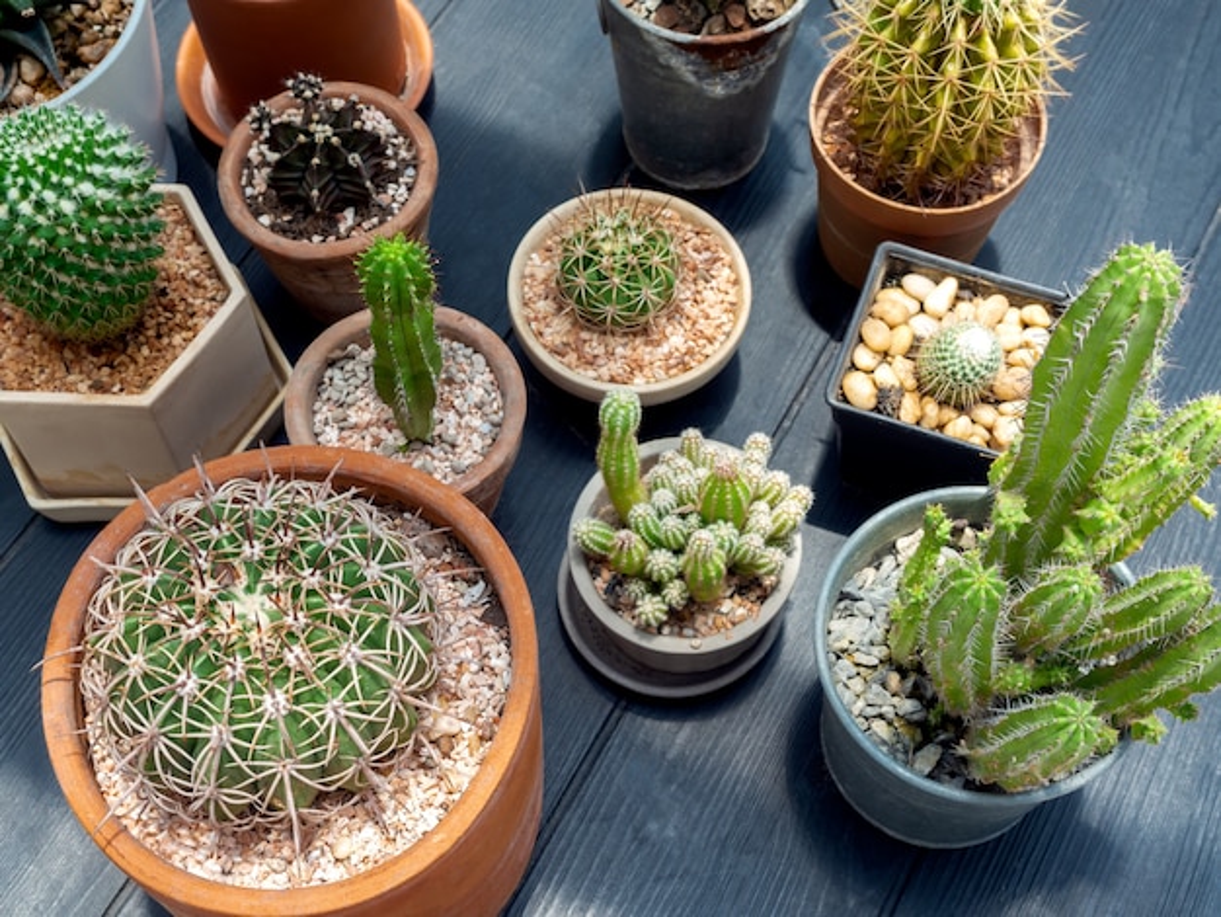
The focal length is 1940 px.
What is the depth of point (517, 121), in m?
0.817
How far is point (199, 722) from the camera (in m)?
0.556
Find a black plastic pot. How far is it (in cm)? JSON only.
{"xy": [894, 438], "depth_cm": 69.6}
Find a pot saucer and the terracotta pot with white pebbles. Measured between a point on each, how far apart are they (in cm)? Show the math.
Pot saucer: pixel (638, 672), depth ~ 69.7 cm
Terracotta pot with white pebbles: pixel (435, 408), depth ~ 69.7 cm
Offset in the image plane ~ 11.9 cm
Depth offset = 69.7 - 69.7 = 0.0 cm
Total distance = sqrt(offset in the image plane**2 + depth offset**2) = sqrt(11.9**2 + 0.0**2) = 11.9 cm
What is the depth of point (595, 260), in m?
0.712
